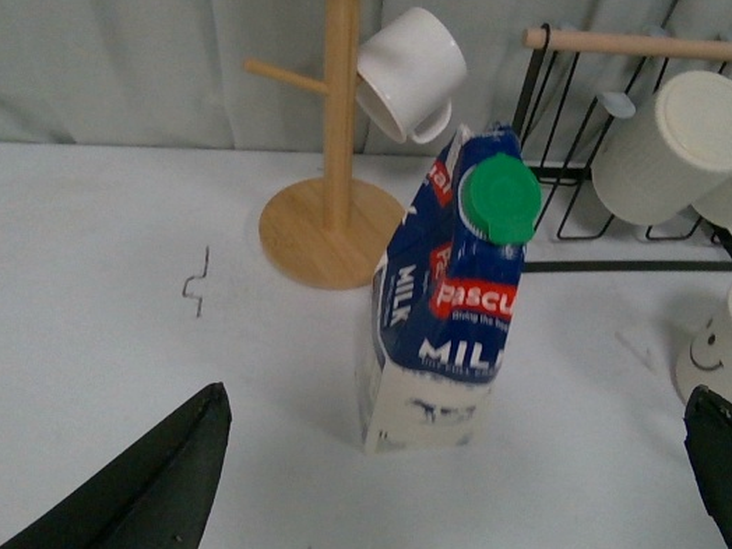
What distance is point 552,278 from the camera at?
0.465 m
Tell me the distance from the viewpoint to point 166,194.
0.500 m
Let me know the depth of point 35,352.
0.390 m
